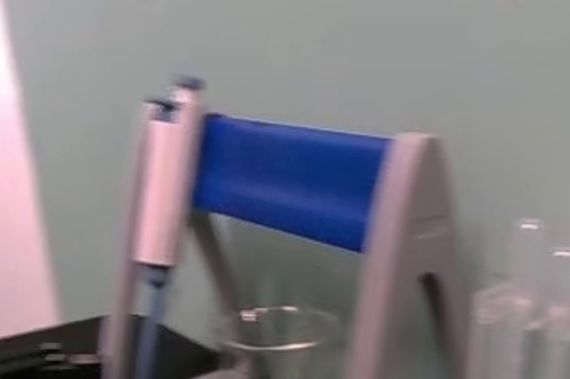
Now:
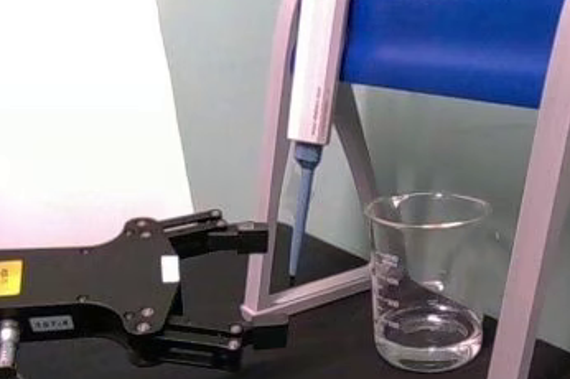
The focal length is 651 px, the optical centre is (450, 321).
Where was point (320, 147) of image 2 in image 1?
[170, 268]
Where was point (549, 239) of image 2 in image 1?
[377, 374]
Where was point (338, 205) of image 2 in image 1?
[199, 309]
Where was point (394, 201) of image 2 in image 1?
[250, 316]
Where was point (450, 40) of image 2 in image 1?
[291, 183]
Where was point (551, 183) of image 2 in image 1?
[377, 324]
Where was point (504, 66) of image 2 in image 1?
[338, 213]
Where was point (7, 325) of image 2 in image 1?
out of view
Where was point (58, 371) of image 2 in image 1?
out of view
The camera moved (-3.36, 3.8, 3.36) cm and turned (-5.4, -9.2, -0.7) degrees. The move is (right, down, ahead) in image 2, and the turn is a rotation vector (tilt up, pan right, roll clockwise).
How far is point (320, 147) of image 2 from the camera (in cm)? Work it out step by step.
Same point in image 1: (170, 268)
Lens distortion: small
Corrected for the turn = (170, 268) rotated by (5.4, 9.2, 0.7) degrees = (285, 207)
Disparity in y = 207 - 147 = 60 px
Pixels from centre = 207 - 321 = -114 px
Depth = (focal length · move down - pixels from centre · move ahead) / disparity = (651 · 3.8 - (-114) · 3.36) / 60 = (2473.8 - (-383.04)) / 60 = 2856.84 / 60 = 47.6 cm
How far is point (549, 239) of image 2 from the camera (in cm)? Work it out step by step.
Same point in image 1: (377, 374)
Lens distortion: small
Corrected for the turn = (377, 374) rotated by (5.4, 9.2, 0.7) degrees = (482, 312)
Disparity in y = 312 - 239 = 73 px
Pixels from centre = 312 - 321 = -9 px
Depth = (focal length · move down - pixels from centre · move ahead) / disparity = (651 · 3.8 - (-9) · 3.36) / 73 = (2473.8 - (-30.24)) / 73 = 2504.04 / 73 = 34.3 cm
